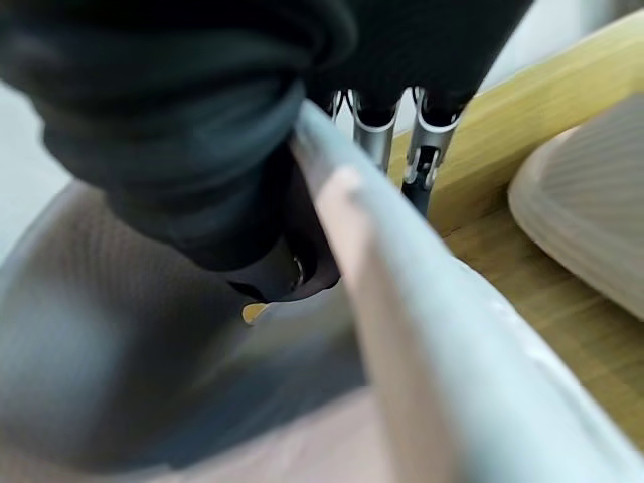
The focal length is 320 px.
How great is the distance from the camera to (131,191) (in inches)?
2.76

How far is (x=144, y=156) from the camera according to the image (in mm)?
64

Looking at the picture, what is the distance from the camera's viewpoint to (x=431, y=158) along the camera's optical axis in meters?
0.13

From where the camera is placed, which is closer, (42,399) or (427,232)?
(427,232)

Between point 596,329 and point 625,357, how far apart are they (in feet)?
0.06

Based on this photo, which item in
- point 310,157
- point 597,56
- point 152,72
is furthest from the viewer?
point 597,56

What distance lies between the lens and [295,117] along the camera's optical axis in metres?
0.07

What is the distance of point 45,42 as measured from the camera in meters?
0.05

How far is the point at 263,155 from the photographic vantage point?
2.63 inches

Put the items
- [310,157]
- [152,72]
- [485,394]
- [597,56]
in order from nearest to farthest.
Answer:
[485,394] → [152,72] → [310,157] → [597,56]

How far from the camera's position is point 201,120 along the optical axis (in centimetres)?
6.2

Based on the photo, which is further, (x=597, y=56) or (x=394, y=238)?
(x=597, y=56)

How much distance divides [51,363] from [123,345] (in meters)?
0.03

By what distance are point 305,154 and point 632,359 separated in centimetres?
19.4

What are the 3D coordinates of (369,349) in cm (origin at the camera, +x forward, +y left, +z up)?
(6.3, -1.3, -1.9)

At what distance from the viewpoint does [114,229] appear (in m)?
0.12

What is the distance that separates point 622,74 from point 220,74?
0.23 m

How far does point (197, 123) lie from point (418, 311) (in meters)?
0.05

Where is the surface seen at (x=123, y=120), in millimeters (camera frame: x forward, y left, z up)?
(59, 34, 25)

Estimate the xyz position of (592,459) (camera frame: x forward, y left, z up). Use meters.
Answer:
(0.066, -0.061, -0.044)

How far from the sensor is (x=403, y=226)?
2.19 inches

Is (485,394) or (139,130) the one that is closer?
(485,394)
